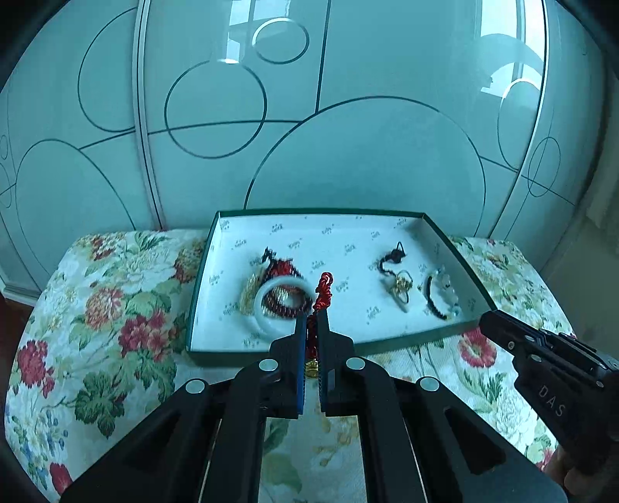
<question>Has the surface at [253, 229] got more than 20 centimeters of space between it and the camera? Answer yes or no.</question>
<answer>yes</answer>
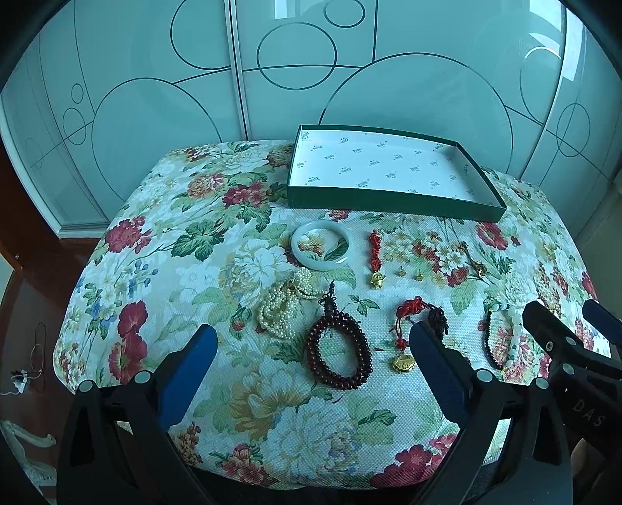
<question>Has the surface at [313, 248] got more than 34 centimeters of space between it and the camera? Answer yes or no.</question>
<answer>no</answer>
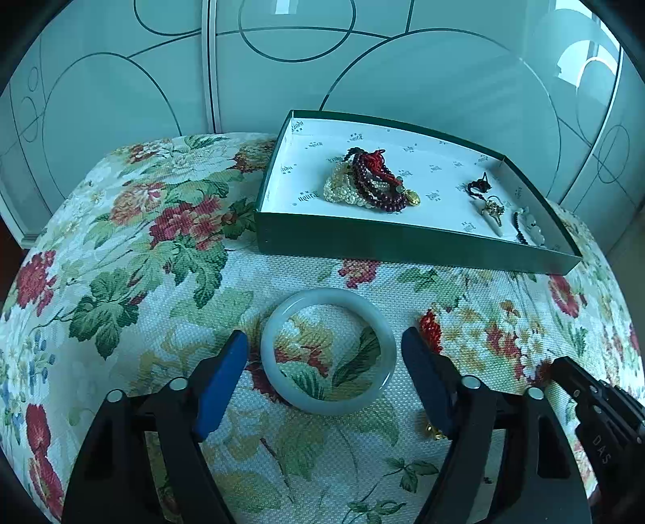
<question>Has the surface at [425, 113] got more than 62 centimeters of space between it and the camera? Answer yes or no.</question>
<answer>no</answer>
